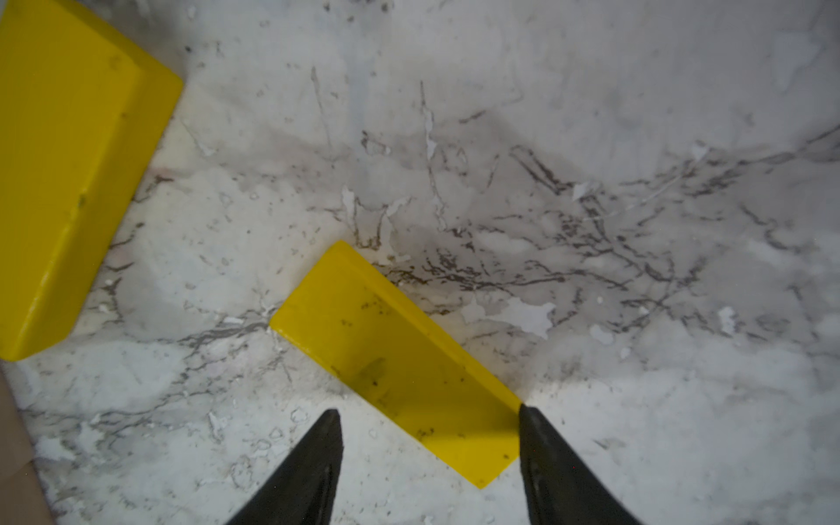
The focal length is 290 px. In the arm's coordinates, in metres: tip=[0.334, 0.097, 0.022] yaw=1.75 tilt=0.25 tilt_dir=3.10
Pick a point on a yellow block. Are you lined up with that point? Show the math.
Yellow block: at (345, 318)
Going straight down, the gripper lands at: (424, 427)
Offset right in the image ≈ -0.024 m
Offset up in the image ≈ 0.037 m
Image right, in the arm's axes = (cos(yaw), sin(yaw)) = (cos(1.75), sin(1.75)) = (-0.178, 0.984)
Image up, in the arm's axes = (-sin(yaw), cos(yaw)) = (-0.984, -0.178)
Move = offset right · image right + offset up · image up = -0.024 · (-0.178, 0.984) + 0.037 · (-0.984, -0.178) = (-0.032, -0.030) m
Target = tip + move = (0.334, 0.097) + (-0.032, -0.030) = (0.302, 0.067) m
Distance to move = √((-0.032)² + (-0.030)²) = 0.044 m
Lined up (within 0.02 m)? 0.044 ≥ 0.02, so no
